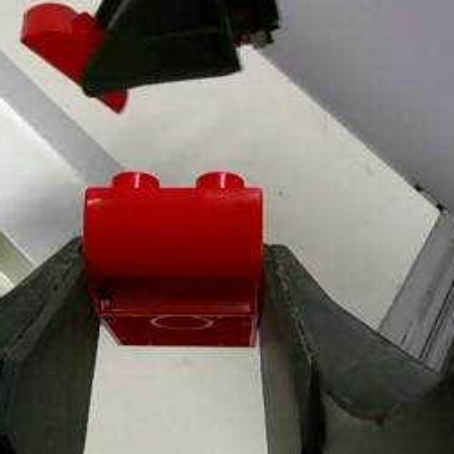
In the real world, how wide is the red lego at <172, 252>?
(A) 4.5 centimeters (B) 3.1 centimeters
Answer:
(B) 3.1 centimeters
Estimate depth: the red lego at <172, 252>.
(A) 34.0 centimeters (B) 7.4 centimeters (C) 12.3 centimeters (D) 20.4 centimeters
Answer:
(C) 12.3 centimeters
